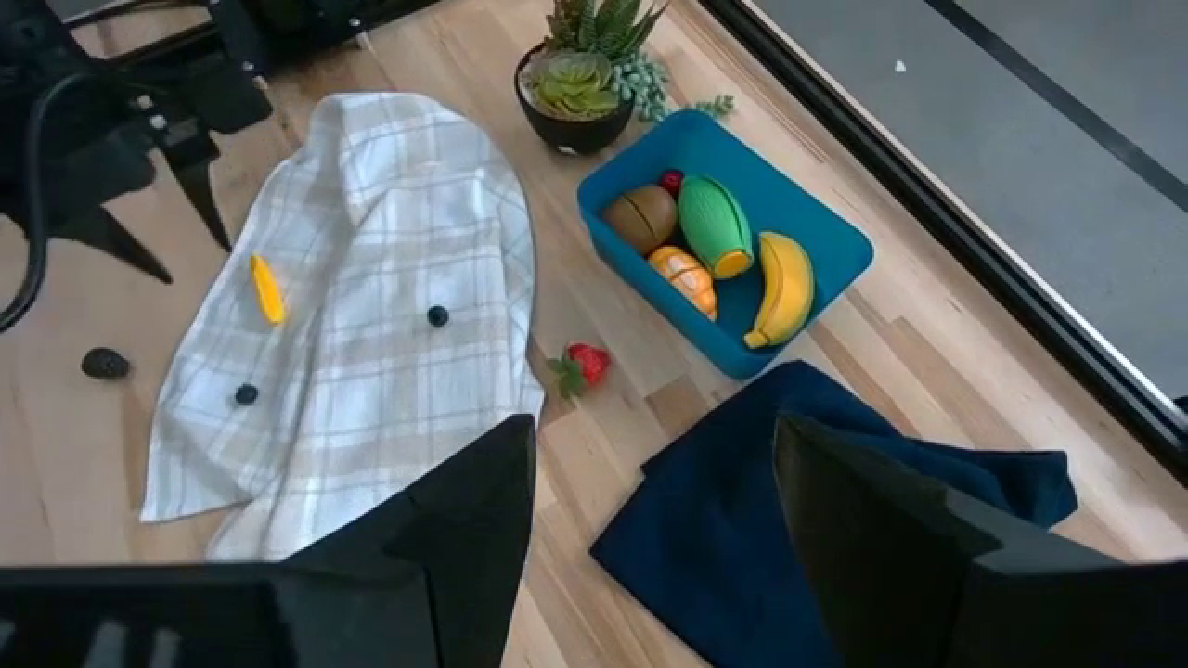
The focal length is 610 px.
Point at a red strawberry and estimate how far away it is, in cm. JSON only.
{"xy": [671, 179], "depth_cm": 49.0}
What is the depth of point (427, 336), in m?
0.438
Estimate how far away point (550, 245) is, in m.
0.495
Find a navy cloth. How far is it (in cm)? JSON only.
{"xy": [695, 546], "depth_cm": 39.1}
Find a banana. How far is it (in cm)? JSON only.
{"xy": [786, 307], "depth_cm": 43.2}
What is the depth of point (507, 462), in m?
0.085
